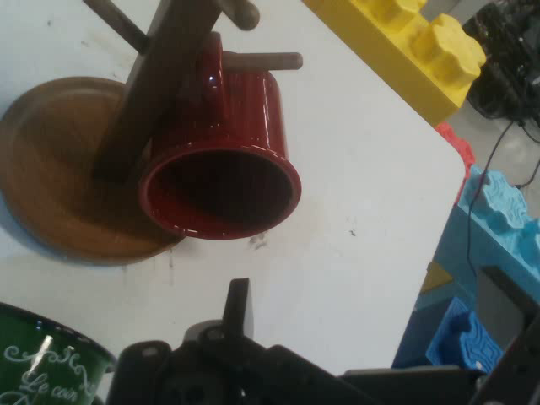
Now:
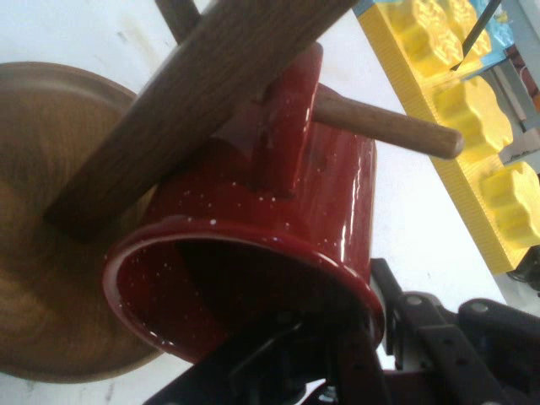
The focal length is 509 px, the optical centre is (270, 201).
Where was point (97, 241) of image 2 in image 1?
[129, 180]
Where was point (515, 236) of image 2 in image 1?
[452, 80]
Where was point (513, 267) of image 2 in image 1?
[458, 107]
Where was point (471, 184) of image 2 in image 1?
[402, 50]
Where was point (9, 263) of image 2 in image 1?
[85, 207]
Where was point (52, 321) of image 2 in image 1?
[123, 231]
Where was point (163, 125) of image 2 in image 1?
[146, 99]
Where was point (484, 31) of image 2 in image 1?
out of view
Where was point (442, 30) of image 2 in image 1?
out of view
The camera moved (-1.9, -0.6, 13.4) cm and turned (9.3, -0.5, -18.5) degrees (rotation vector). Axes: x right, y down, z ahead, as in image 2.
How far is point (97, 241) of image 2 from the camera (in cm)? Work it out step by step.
Same point in image 1: (129, 180)
Lens distortion: small
Without the rotation = (129, 180) rotated by (-9.3, 0.5, 18.5) degrees = (134, 218)
Parallax in x = 134 - 97 = 37 px
Pixels from centre = 134 - 270 = -136 px
Depth = (focal length · move right - pixels from centre · move ahead) / parallax = (509 · (-1.9) - (-136) · 13.4) / 37 = (-967.1 - (-1822.4)) / 37 = 855.3 / 37 = 23.1 cm
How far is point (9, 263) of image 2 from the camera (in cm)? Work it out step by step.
Same point in image 1: (85, 207)
Lens distortion: small
Without the rotation = (85, 207) rotated by (-9.3, 0.5, 18.5) degrees = (83, 230)
Parallax in x = 83 - 9 = 74 px
Pixels from centre = 83 - 270 = -187 px
Depth = (focal length · move right - pixels from centre · move ahead) / parallax = (509 · (-1.9) - (-187) · 13.4) / 74 = (-967.1 - (-2505.8)) / 74 = 1538.7 / 74 = 20.8 cm
